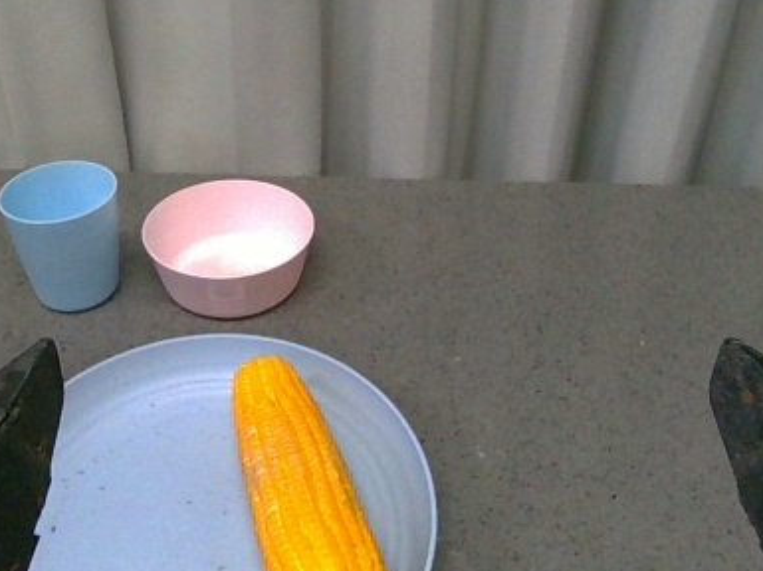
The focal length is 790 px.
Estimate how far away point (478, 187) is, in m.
0.68
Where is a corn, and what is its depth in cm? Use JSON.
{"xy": [320, 554], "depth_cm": 33.0}
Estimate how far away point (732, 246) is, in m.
0.60
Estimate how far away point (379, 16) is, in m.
0.64
